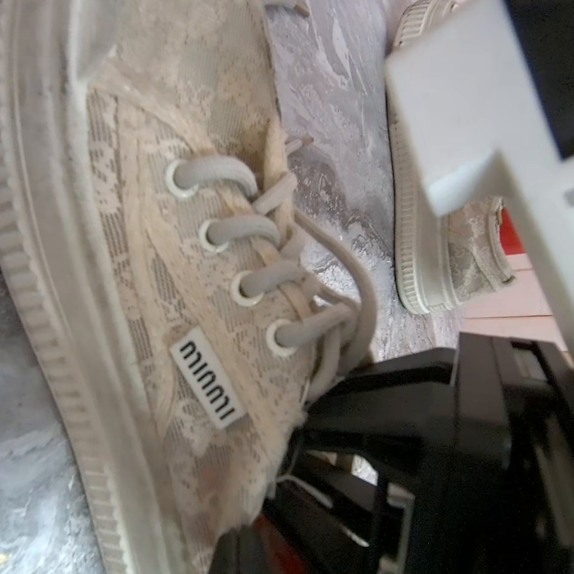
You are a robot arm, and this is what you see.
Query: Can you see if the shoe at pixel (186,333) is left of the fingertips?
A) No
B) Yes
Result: B
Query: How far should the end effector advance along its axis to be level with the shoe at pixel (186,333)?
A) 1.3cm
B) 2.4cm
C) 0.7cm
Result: B
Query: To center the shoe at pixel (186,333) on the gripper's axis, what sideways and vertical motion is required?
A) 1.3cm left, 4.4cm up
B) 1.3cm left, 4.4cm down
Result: A
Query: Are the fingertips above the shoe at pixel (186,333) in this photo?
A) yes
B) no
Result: B
